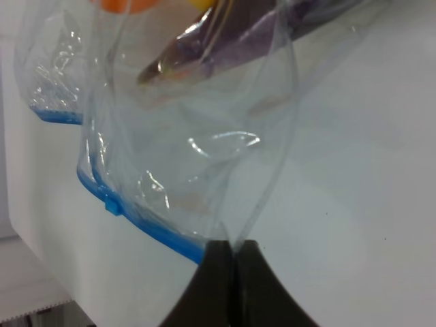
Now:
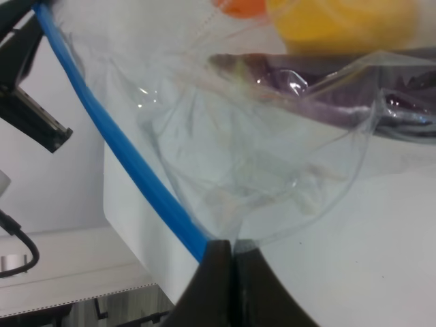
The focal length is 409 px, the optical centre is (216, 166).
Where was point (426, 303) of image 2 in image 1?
[306, 270]
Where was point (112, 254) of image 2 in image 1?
[37, 268]
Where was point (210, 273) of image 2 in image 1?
on the gripper
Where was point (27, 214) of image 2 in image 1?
out of view
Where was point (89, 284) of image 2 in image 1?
[15, 302]
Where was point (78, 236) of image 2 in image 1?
out of view
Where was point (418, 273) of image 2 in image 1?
[297, 239]
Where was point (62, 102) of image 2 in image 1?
out of view
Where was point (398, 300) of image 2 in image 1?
[282, 270]
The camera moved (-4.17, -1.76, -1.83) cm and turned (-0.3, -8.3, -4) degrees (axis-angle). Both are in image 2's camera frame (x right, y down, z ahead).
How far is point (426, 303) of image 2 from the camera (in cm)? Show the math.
Same point in image 1: (306, 270)
Lens distortion: small
Without the rotation = (306, 270) rotated by (0.3, 8.3, 4) degrees = (363, 280)
Disparity in x = 363 − 426 = -63 px
Pixels from centre = 363 − 216 = 147 px
Depth = (focal length × move right − pixels from centre × move ahead) / disparity = (409 × (-4.17) − 147 × (-1.83)) / (-63) = (-1705.53 − (-269.01)) / (-63) = -1436.52 / (-63) = 22.8 cm
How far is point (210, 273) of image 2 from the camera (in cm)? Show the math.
Same point in image 1: it moves with the camera, so can't triangulate
Depth ≈ 9.6 cm
